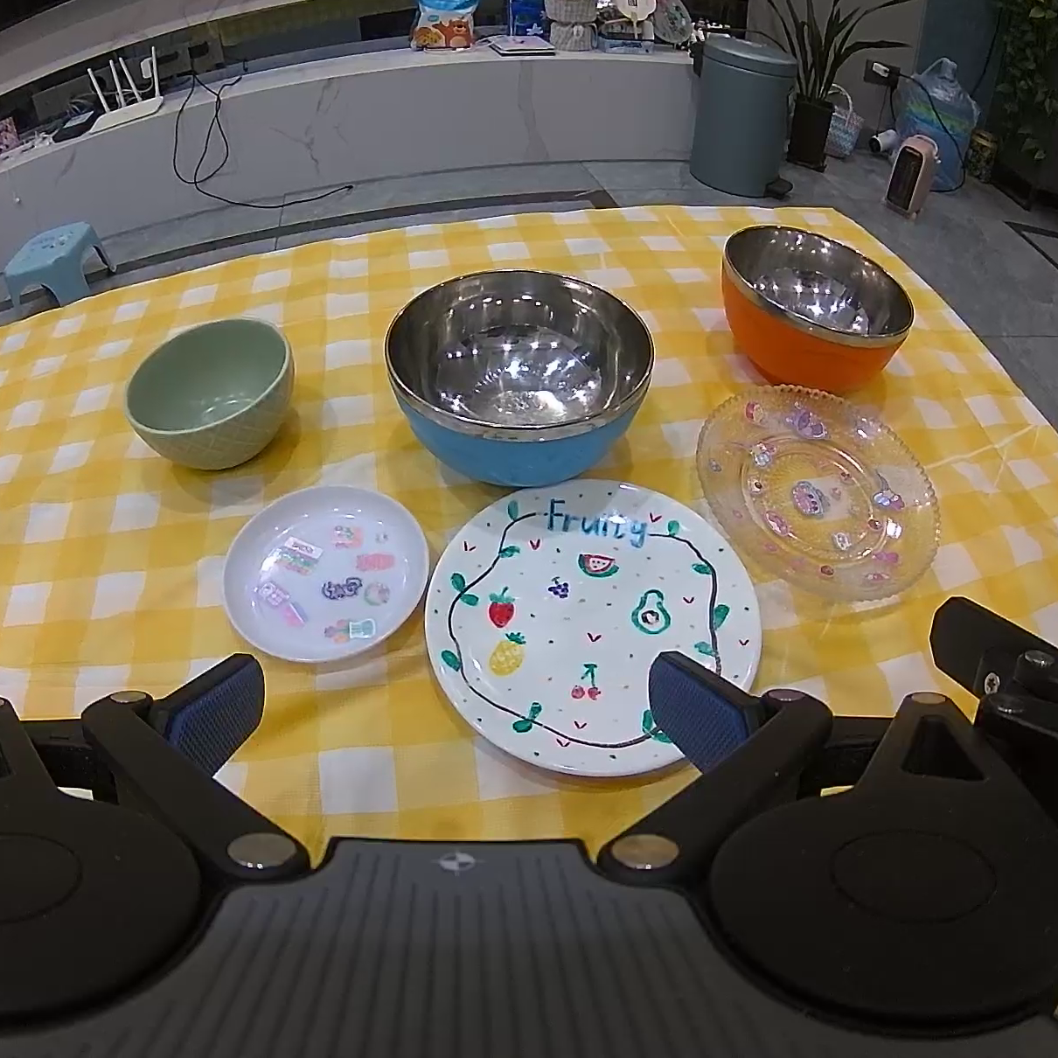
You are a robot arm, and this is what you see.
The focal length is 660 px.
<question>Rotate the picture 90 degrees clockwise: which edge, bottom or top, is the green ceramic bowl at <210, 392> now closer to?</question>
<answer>Top</answer>
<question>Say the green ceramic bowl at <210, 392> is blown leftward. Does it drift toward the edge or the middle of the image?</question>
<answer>The edge</answer>
